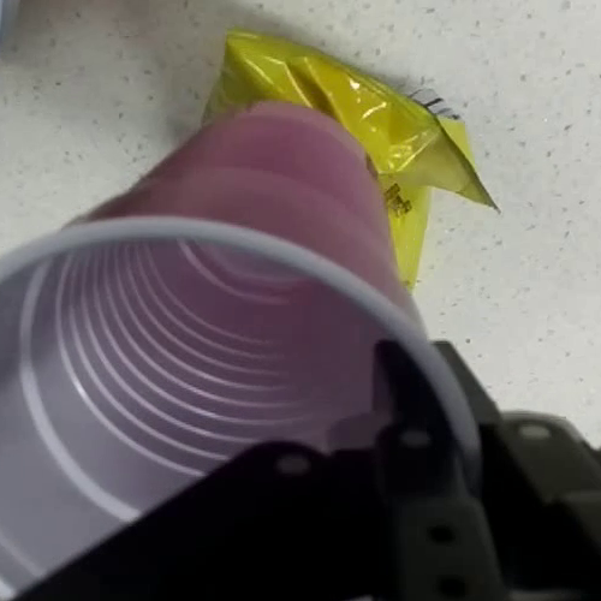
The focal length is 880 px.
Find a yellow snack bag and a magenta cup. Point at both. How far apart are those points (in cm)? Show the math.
Yellow snack bag: pixel (405, 126), depth: about 31.7 cm
Magenta cup: pixel (160, 340), depth: about 21.3 cm
Difference across the image: about 10.6 cm
Depth difference = 31.7 - 21.3 = 10.4 cm
Total distance = sqrt(difference across the image^2 + depth difference^2) = sqrt(10.6^2 + 10.4^2) = 14.8 cm
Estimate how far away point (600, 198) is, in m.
0.366
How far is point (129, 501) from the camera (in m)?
0.175
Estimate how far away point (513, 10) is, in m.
0.319
